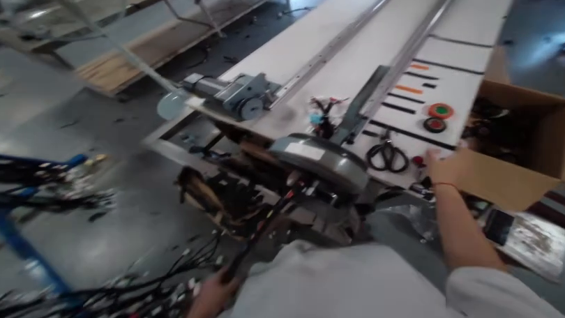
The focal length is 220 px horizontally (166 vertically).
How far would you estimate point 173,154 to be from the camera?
735 millimetres

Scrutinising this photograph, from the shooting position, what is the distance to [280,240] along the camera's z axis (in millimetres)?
1360

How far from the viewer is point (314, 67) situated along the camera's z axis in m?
0.710

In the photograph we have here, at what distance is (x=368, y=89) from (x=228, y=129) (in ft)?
1.851

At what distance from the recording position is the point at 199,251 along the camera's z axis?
1.391 m

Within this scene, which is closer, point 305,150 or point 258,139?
point 305,150

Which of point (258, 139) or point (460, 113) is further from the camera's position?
point (258, 139)

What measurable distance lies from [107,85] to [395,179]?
7.994 ft

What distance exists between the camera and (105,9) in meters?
1.006

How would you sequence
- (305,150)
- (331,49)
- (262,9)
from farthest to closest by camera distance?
(262,9), (331,49), (305,150)

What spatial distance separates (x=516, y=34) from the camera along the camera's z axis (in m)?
1.409

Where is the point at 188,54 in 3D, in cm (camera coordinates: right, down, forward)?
(-98.3, -143.7, 220.9)

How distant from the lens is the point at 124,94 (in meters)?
1.964

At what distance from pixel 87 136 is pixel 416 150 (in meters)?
2.479

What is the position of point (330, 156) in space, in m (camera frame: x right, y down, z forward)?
(0.086, -0.008, 0.396)

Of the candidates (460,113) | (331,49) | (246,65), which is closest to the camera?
(460,113)

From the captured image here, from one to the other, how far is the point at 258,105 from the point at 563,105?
107.1 centimetres

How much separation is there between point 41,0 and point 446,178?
6.711ft

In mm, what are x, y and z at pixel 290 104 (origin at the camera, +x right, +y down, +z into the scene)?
(25, -230, 669)

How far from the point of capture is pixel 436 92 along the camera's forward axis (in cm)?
60.4

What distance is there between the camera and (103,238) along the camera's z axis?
1.639m

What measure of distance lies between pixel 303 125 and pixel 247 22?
95.84 inches
